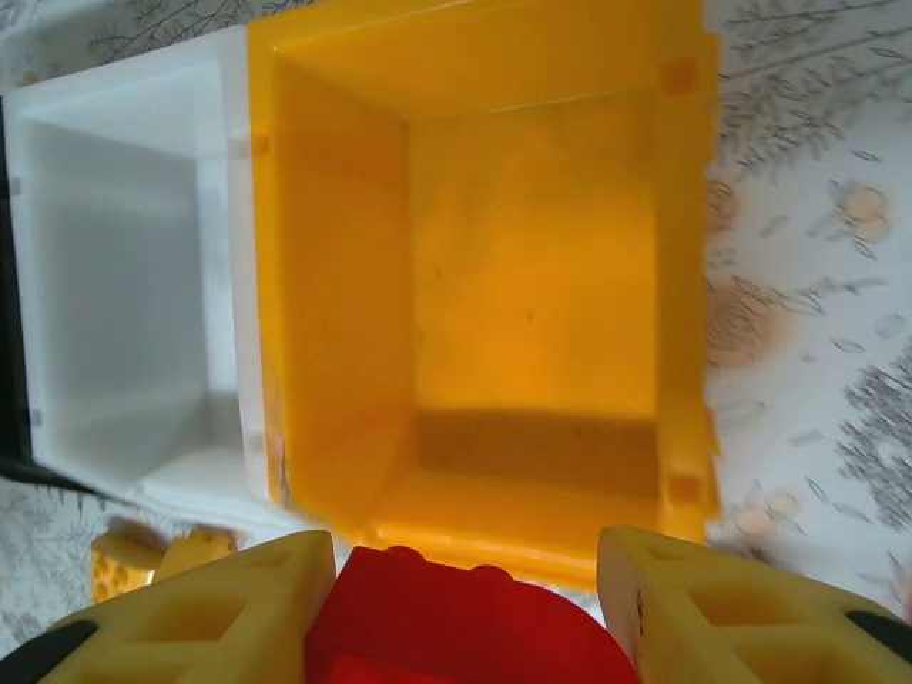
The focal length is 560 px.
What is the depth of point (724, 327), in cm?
18.6
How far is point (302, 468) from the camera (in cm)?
16.9
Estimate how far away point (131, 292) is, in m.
0.246
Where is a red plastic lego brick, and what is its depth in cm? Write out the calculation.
Position in the image: (403, 619)
Endpoints: (318, 615), (589, 615)
Size in pixels = 589 - 318 = 271 px
Real size ≈ 4.1 cm
Distance from the camera = focal length * real size / size in pixels = 560 * 4.1 / 271 = 8.5 cm
